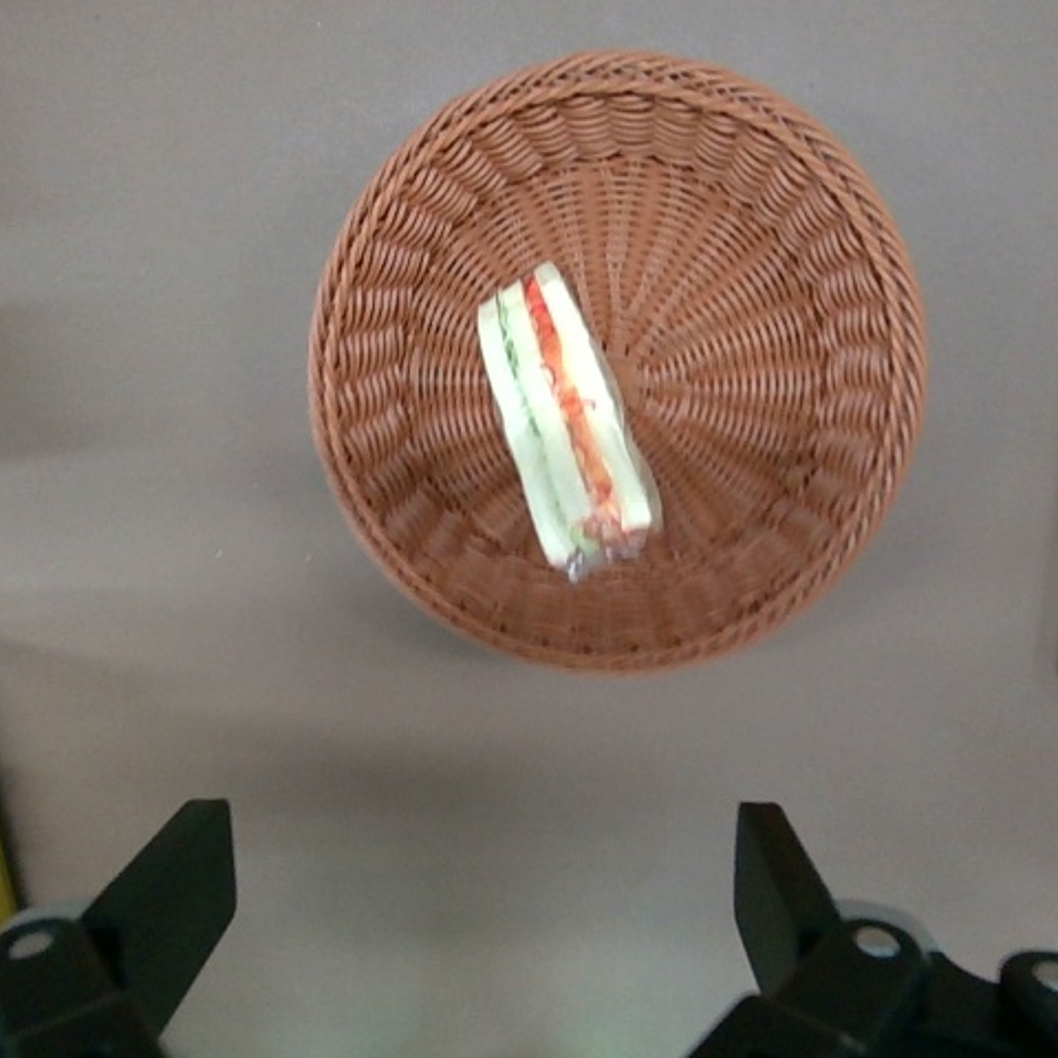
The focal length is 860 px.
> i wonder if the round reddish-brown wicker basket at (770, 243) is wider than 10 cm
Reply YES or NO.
YES
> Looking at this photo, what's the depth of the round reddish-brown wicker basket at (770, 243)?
42.3 cm
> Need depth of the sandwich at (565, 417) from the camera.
36.9 cm
